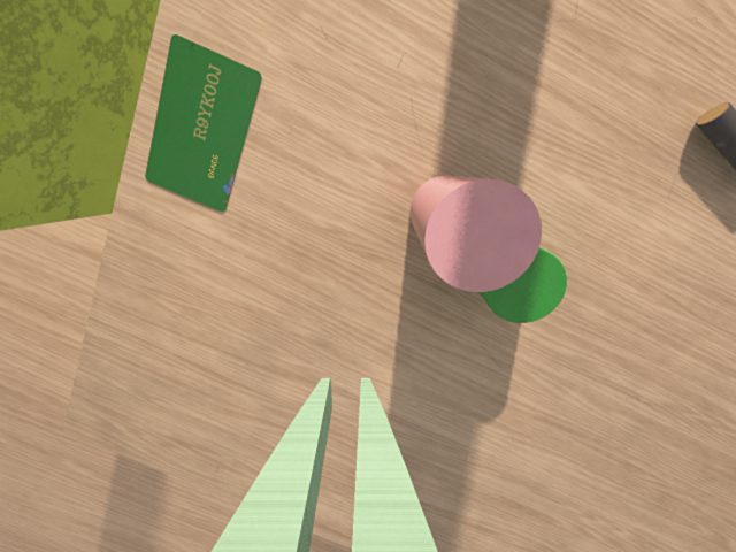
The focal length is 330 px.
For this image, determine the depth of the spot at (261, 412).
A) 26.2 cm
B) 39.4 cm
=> A
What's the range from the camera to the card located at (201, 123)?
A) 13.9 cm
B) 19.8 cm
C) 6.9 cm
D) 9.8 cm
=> B
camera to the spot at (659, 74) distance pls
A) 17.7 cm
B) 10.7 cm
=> A
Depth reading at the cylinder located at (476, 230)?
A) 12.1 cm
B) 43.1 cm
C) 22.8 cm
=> A
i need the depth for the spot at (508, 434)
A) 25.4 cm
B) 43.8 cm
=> A
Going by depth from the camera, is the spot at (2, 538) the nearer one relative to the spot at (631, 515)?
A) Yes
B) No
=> B
